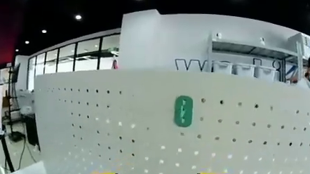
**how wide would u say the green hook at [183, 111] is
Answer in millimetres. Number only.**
26

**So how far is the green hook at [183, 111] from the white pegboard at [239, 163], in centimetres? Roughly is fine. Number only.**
12

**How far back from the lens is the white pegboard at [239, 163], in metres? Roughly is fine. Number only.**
0.19

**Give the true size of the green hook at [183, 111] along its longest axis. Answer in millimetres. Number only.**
44

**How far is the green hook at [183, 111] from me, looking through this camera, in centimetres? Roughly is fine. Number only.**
20

